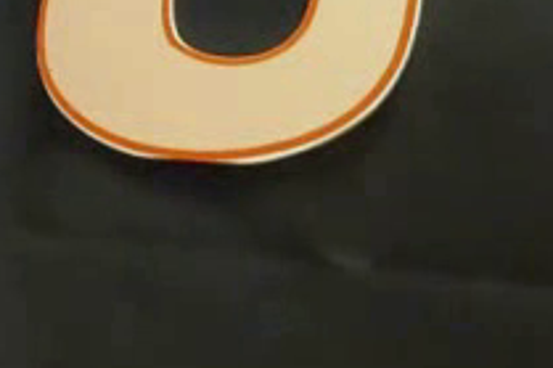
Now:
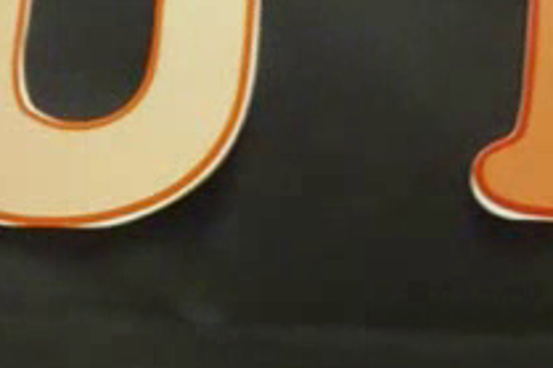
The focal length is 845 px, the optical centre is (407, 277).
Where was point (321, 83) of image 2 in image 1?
[483, 36]
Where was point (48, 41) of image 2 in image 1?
out of view
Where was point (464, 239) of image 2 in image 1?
out of view
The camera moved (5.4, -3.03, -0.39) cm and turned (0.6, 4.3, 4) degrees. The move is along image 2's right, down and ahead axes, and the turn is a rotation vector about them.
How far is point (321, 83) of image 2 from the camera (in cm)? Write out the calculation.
In image 1: (483, 36)
Lens distortion: too large to triangulate
Depth by eye ≈ 53.1 cm
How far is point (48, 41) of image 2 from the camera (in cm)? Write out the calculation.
In image 1: out of view, so can't triangulate
Depth by eye ≈ 53.5 cm
